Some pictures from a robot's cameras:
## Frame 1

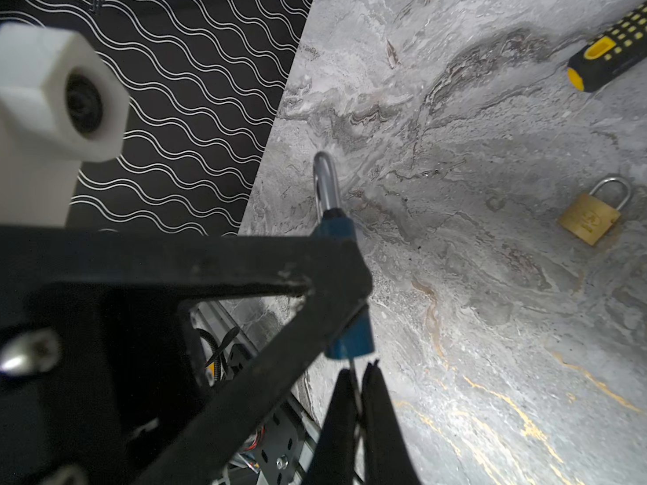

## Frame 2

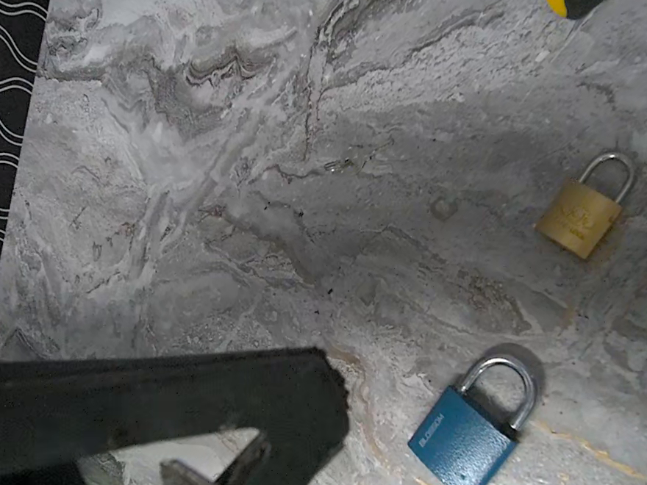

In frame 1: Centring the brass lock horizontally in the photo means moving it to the left.
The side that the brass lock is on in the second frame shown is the right.
